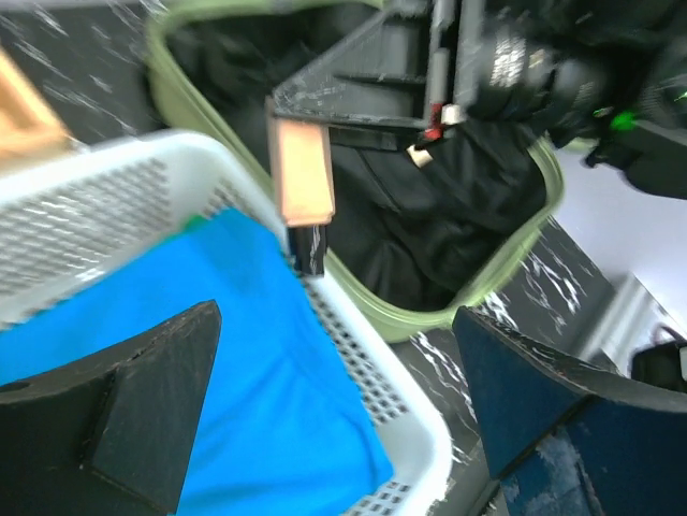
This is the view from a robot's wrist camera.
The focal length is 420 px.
the depth at the surface at <544, 461>?
Estimated at 8.6 centimetres.
Is the surface at <320, 410> in excess of 20 centimetres from the lens? Return a boolean.
true
camera to the surface at <72, 495> distance pls
7.0 centimetres or so.
what depth is the surface at <288, 375> at
30.7 centimetres, roughly.
Depth estimate for the surface at <498, 382>, please.
11.1 centimetres or so.
Judging by depth only, is the surface at <48, 69> nearer to the viewer than the surface at <540, 337>? Return a boolean.
true
How much distance lies between the surface at <540, 337> and the surface at <498, 382>, point to point?
Approximately 50.3 centimetres.
